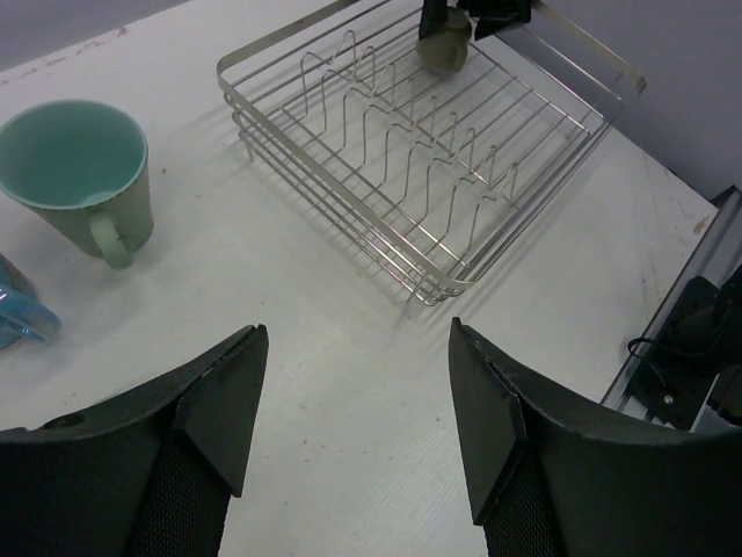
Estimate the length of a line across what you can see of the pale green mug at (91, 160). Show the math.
Actual size ≈ 10.6 cm
Edges: (47, 221), (126, 113)
Size in the image = √((126 − 47)² + (221 − 113)²) = 134 px
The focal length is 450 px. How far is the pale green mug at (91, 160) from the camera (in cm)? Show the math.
Depth = focal length × actual size ÷ size in the image = 450 × 10.6 ÷ 134 = 35.6 cm
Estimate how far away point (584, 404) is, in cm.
8.8
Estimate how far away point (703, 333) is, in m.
0.461
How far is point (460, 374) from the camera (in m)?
0.133
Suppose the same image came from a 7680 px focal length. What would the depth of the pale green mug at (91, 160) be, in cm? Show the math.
Depth = focal length × actual size ÷ size in the image = 7680 × 10.6 ÷ 134 = 607.5 cm
